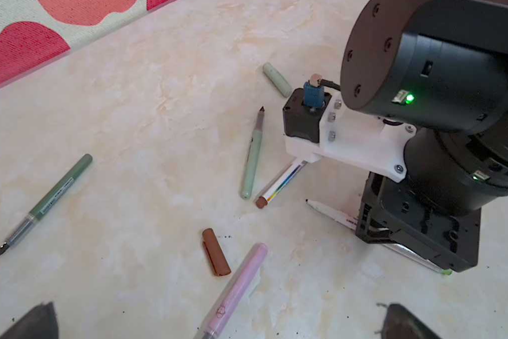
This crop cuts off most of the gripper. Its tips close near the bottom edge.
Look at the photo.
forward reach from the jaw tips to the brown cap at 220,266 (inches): 5.9
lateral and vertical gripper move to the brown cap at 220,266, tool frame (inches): 0.2 right; 5.7 down
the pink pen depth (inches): 10.4
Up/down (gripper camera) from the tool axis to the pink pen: down
